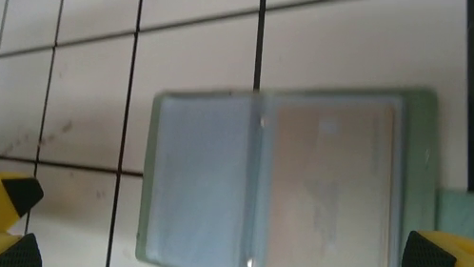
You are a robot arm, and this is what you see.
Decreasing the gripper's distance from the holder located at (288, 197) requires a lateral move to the right.
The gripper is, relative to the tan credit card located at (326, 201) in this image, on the left.
